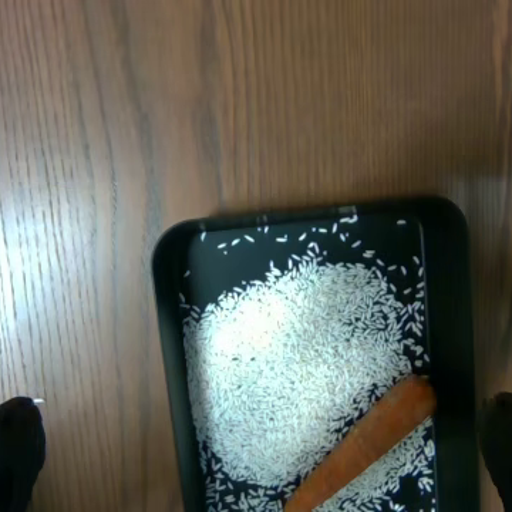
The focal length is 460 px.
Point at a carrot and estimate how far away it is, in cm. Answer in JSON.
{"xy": [404, 406], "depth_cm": 29.8}
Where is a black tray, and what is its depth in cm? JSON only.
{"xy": [433, 228], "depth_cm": 30.3}
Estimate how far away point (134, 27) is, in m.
0.279
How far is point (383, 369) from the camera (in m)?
0.319
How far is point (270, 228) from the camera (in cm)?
30.1
